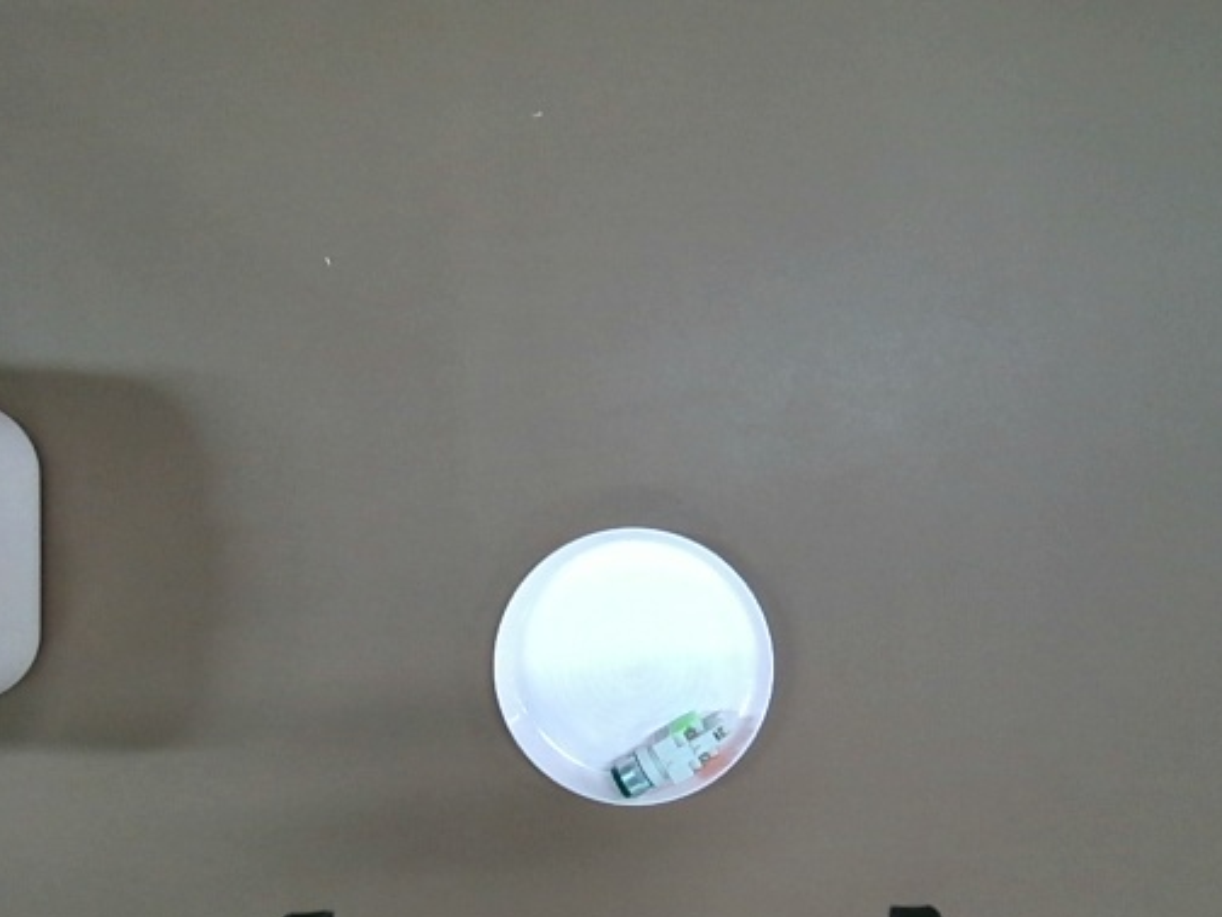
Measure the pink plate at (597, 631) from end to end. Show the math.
Physical size: about 18.7 cm
Edges: (493, 668), (774, 668)
Size in the image = 774 - 493 = 281 px
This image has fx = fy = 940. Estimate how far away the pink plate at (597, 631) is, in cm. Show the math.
Depth = focal length * physical size / size in the image = 940 * 18.7 / 281 = 62.6 cm
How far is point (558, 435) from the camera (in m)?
0.62
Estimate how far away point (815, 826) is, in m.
0.64
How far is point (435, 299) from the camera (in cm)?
61.8
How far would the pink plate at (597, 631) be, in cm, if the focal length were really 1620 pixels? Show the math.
Depth = focal length * physical size / size in the image = 1620 * 18.7 / 281 = 107.8 cm
